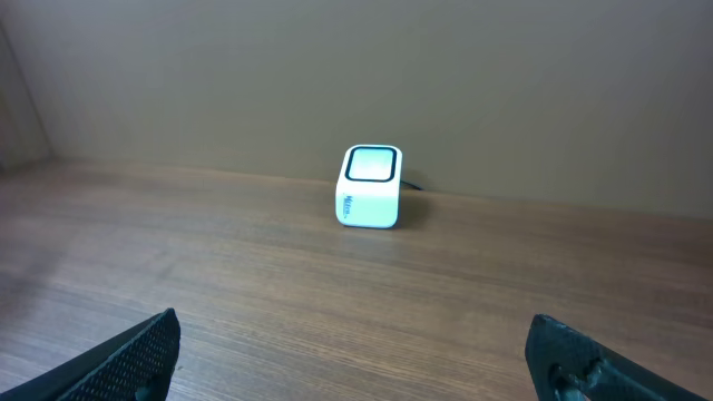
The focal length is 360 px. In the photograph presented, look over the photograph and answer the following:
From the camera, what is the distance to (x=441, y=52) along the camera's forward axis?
1.771 feet

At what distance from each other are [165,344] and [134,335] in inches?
0.51

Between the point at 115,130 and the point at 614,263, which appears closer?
the point at 614,263

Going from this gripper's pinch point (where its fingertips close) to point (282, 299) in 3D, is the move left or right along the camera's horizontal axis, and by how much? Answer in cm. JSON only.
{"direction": "left", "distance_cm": 7.6}

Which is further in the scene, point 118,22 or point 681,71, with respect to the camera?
point 118,22

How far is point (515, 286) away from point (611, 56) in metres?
0.341

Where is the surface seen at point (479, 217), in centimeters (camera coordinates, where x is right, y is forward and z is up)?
(19.1, 54.5, -2.8)

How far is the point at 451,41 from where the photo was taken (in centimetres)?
52.9

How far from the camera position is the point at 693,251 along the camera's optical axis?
0.452 metres

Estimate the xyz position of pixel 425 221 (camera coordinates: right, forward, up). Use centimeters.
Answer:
(10.8, 54.3, -3.3)

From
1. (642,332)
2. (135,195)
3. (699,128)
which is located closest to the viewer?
(642,332)

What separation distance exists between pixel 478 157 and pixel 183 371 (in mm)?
499

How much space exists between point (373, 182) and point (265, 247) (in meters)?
0.175

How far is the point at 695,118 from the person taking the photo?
478mm

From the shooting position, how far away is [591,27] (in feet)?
1.543

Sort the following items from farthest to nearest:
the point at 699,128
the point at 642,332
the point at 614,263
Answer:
the point at 699,128 > the point at 614,263 > the point at 642,332

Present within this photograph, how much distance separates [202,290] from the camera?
41.0 centimetres

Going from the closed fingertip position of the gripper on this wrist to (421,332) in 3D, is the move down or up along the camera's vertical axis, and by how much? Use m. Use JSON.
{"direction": "down", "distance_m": 0.092}

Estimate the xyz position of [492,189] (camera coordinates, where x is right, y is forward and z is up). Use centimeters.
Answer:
(23.5, 60.6, 1.6)

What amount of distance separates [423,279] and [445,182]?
25.3cm

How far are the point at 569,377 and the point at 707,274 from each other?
0.492 meters

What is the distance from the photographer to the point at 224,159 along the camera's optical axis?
753 millimetres

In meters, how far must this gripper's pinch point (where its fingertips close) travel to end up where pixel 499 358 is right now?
0.275

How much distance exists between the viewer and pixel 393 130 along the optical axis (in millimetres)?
615

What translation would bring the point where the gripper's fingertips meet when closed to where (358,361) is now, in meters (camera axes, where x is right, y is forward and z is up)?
(0.005, 0.221, -0.107)

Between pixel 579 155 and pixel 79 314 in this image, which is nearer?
pixel 79 314

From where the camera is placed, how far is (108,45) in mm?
717
